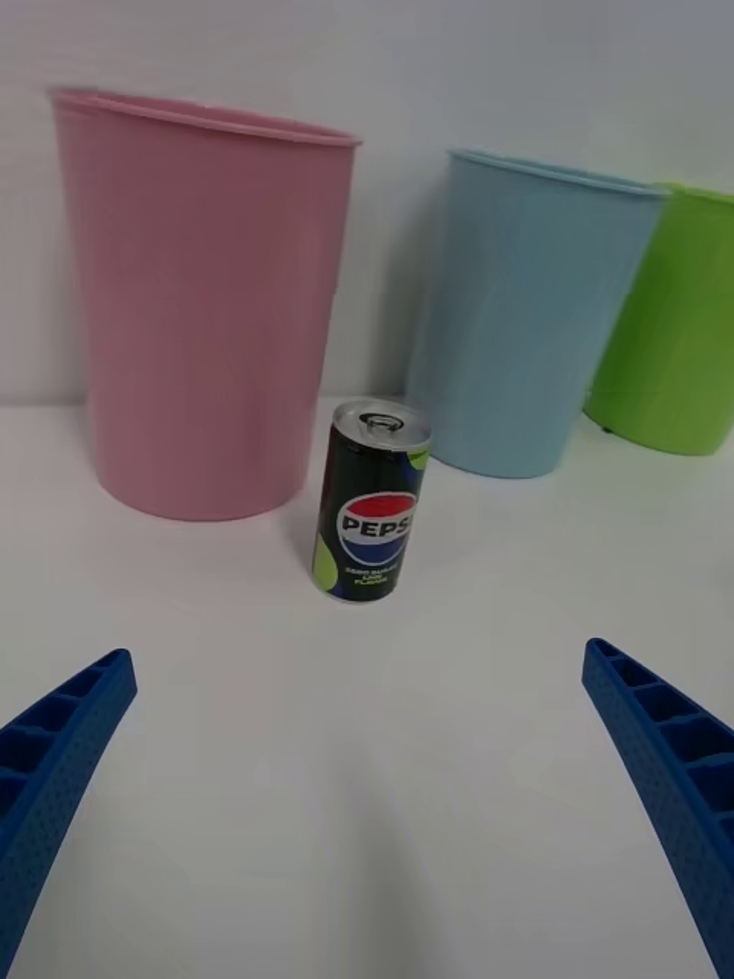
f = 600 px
Is this statement false or true: the can near (373, 478) is larger than the pink bin near (207, 280) in real life?

false

In an unaltered print of this photo, which half, left or right, should you tell a friend to check for the pink bin near (207, 280)?

left

If a label said the pink bin near (207, 280) is longer than the can near (373, 478), would the label be inaccurate?

no

